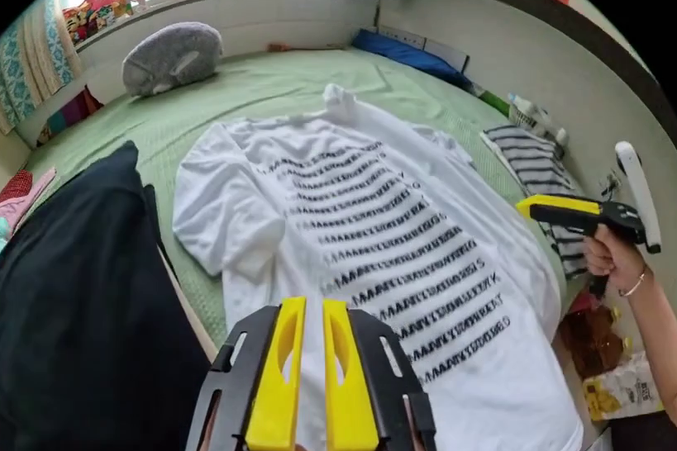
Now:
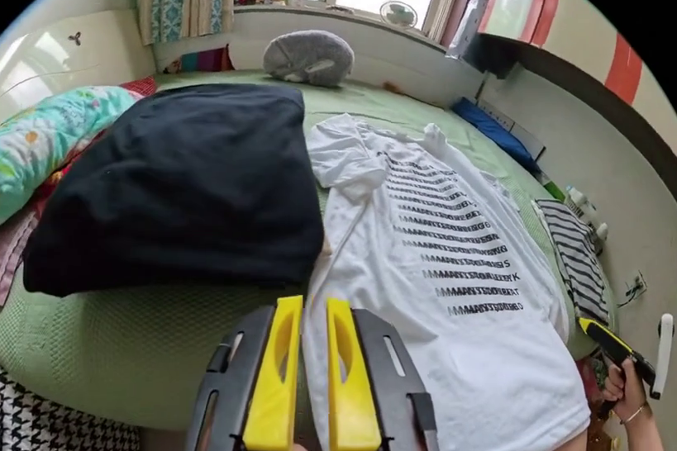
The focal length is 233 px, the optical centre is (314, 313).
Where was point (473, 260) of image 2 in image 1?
[435, 285]
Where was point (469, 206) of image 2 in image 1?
[411, 194]
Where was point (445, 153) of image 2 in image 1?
[359, 118]
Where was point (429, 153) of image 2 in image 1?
[339, 126]
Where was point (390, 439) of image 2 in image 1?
on the gripper
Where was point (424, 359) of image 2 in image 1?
out of view
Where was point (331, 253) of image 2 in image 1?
hidden
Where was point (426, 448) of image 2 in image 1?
on the gripper
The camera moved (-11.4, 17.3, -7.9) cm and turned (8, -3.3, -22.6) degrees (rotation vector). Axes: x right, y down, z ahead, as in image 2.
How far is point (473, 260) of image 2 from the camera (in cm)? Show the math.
Same point in image 1: (435, 285)
Lens distortion: too large to triangulate
Depth by eye ≈ 36.0 cm
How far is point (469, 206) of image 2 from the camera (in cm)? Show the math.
Same point in image 1: (411, 194)
Lens distortion: too large to triangulate
Depth by eye ≈ 43.0 cm
